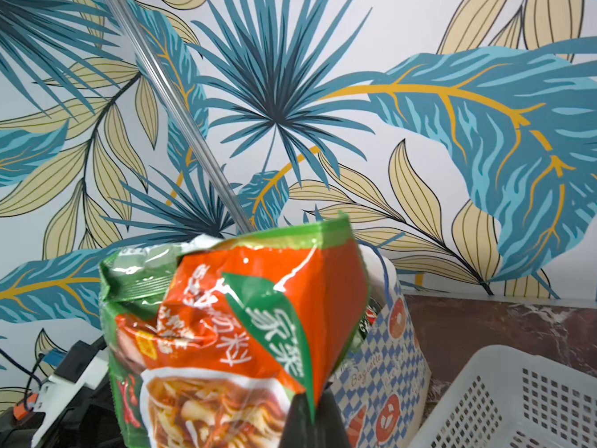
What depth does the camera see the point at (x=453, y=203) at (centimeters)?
57.0 centimeters
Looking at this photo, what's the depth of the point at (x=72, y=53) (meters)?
0.717 meters
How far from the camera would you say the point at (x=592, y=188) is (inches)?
17.1 inches
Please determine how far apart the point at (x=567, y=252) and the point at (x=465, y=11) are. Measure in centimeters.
40.5 centimeters
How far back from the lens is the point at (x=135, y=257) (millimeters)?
136 millimeters
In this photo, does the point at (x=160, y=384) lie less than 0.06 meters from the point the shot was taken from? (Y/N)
N
